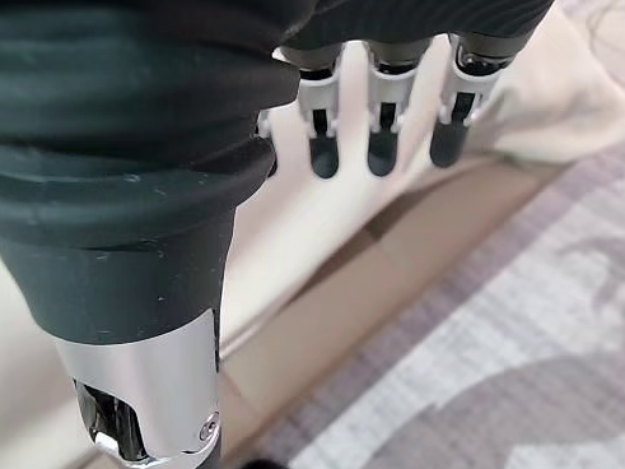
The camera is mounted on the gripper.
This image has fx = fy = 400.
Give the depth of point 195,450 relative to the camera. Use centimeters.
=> 7.9 centimeters
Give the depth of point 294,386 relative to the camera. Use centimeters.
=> 41.2 centimeters
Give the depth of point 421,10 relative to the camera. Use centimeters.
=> 10.1 centimeters
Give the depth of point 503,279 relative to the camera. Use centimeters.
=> 70.0 centimeters
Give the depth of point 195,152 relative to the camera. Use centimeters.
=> 5.7 centimeters
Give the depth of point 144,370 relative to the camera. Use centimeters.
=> 6.4 centimeters
